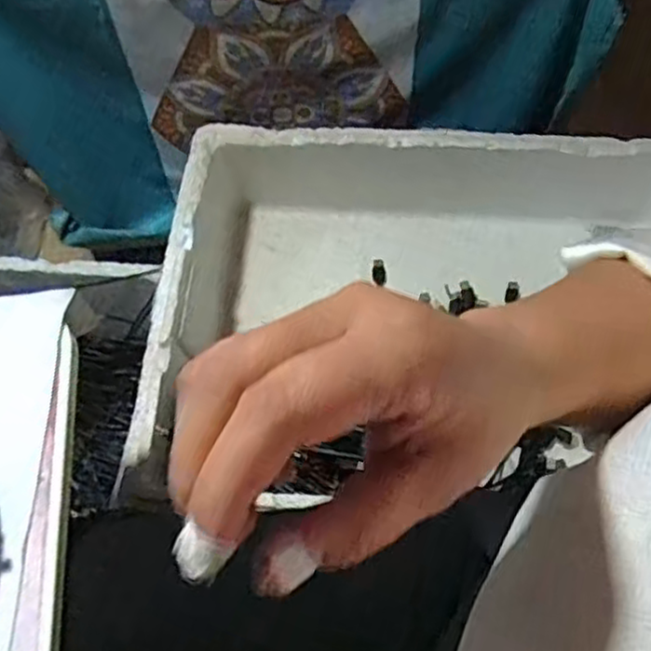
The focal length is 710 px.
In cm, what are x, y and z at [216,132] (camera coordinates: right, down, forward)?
(-12.2, -22.0, 81.7)

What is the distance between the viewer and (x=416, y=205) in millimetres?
894

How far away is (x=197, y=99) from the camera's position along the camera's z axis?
83.0cm

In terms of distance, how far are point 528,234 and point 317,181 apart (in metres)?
0.278

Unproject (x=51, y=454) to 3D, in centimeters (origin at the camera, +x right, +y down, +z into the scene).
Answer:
(-16.2, 7.6, 44.6)

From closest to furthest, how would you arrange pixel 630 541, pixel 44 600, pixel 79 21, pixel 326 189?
1. pixel 630 541
2. pixel 44 600
3. pixel 79 21
4. pixel 326 189

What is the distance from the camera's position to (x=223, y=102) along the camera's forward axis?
83.7 cm

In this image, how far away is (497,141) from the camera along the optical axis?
78.6 centimetres

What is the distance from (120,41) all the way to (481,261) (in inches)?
19.03

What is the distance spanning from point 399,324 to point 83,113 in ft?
2.358

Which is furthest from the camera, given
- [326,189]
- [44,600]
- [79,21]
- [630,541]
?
[326,189]

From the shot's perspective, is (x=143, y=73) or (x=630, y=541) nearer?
(x=630, y=541)

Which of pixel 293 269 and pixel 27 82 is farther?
pixel 293 269

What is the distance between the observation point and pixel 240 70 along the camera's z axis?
80.0 cm

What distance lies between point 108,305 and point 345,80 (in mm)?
388

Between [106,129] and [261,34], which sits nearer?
[261,34]

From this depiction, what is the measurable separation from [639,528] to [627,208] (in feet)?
2.291

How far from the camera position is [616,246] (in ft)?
1.116

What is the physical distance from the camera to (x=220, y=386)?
191mm

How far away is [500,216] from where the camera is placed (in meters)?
0.893

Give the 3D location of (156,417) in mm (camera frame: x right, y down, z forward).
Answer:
(-157, 86, 696)

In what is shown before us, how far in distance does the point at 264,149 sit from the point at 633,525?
0.654 metres

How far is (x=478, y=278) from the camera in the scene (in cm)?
88.4
